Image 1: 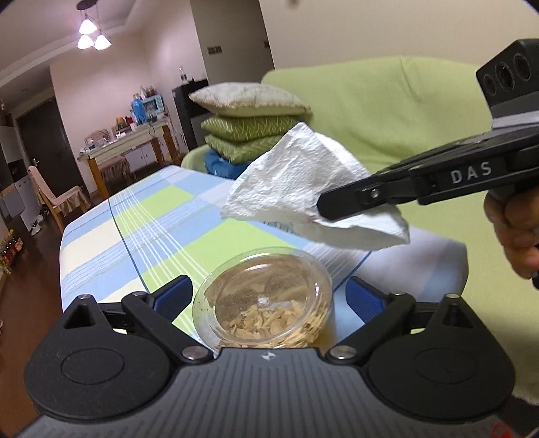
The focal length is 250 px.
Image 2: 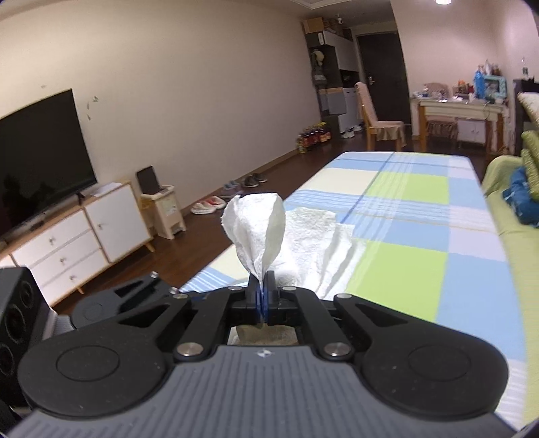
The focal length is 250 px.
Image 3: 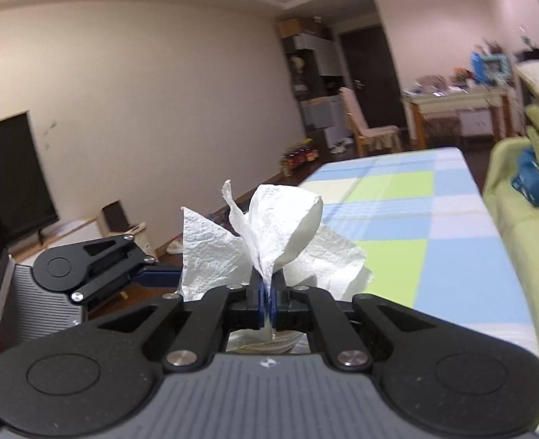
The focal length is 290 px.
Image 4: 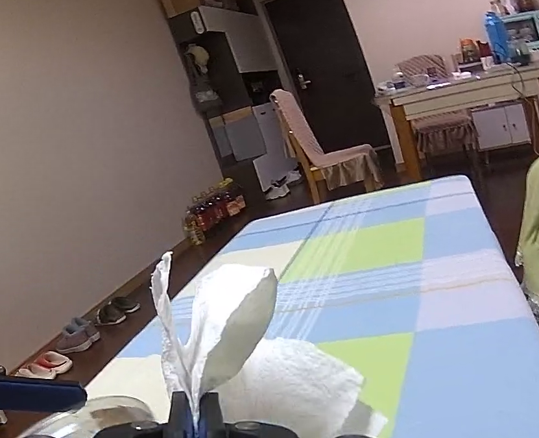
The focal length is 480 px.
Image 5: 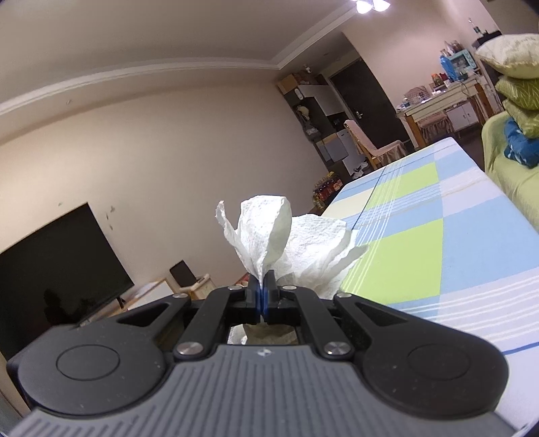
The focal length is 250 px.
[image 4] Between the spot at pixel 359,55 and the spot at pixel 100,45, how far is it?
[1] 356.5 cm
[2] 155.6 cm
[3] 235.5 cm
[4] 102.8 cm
1

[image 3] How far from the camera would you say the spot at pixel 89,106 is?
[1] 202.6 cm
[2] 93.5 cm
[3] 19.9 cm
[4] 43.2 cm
1

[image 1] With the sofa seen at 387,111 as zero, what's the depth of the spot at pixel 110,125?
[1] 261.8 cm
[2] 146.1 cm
1

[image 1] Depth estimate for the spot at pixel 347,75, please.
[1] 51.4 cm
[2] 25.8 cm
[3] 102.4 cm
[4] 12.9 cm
3

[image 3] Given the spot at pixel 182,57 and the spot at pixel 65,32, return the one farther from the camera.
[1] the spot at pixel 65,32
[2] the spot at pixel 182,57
2

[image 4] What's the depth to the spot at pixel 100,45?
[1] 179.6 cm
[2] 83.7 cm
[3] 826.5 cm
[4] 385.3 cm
4

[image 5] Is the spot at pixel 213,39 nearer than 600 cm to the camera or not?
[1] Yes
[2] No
1

